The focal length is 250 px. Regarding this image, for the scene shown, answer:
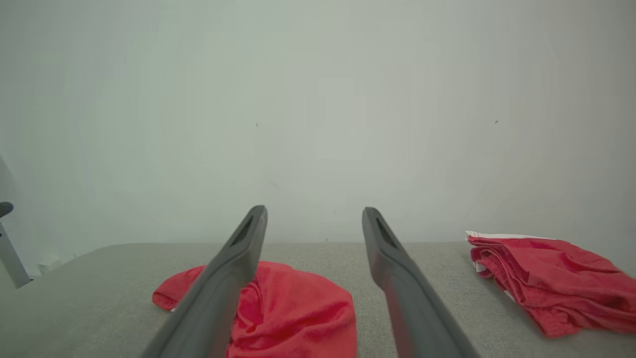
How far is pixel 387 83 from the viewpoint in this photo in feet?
1.775

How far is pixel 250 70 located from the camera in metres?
0.588

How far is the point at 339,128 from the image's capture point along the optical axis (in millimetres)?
588

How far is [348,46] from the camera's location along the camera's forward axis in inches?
21.10

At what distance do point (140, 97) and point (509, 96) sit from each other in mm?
916

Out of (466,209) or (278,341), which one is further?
(466,209)

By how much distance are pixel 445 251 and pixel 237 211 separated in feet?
1.760

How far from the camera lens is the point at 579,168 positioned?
1.686 feet

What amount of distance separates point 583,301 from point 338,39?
57.5 cm

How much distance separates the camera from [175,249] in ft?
1.645

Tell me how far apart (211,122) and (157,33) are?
10.22 inches

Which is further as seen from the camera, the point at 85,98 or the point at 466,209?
the point at 85,98

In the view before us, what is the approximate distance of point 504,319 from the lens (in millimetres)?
251

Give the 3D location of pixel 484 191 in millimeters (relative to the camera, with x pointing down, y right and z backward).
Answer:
(27, 401, -567)

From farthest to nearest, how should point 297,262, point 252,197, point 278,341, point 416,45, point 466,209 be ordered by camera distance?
point 252,197 → point 466,209 → point 416,45 → point 297,262 → point 278,341

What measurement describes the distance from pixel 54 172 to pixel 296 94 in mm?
904

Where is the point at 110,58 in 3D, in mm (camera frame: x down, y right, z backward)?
(-336, -565, -642)

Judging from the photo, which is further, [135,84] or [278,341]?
[135,84]

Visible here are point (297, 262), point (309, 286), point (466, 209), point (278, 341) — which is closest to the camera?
point (278, 341)

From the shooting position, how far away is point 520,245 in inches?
12.68

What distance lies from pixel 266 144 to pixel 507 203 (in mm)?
608

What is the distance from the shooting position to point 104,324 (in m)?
0.297

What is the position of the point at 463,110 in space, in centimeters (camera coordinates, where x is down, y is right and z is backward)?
(-15.4, 32.5, -52.7)
